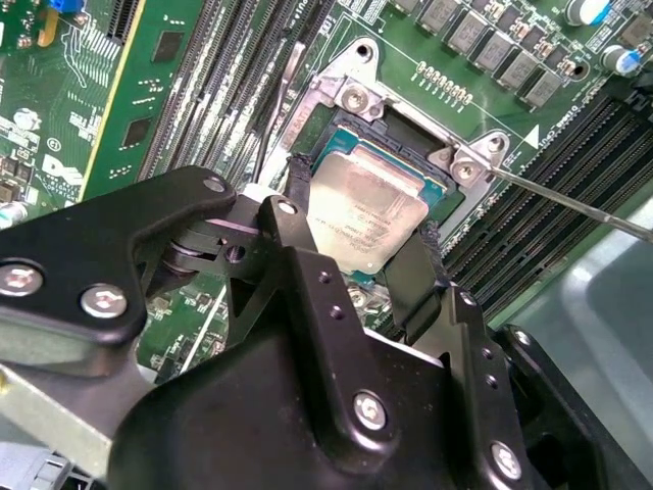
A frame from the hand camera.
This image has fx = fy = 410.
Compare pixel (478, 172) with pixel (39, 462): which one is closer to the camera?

pixel (478, 172)

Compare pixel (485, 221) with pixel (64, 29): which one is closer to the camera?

pixel (64, 29)

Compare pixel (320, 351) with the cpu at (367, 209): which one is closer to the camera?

pixel (320, 351)

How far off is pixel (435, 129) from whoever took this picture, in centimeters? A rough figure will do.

14

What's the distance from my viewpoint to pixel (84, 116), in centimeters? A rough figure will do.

15

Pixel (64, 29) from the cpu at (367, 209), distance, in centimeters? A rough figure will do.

12

